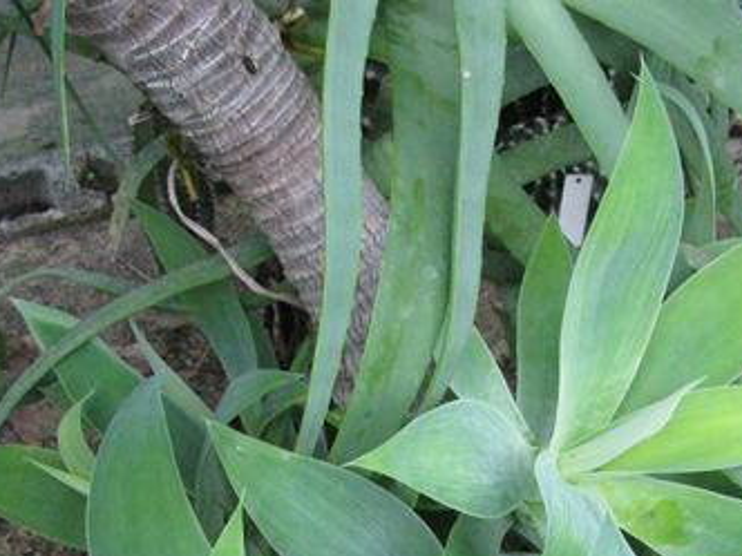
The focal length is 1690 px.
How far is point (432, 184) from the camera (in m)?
1.158
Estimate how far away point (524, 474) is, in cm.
116.2
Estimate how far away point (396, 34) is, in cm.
116.6
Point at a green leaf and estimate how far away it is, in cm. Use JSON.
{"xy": [622, 275], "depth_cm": 116.7}
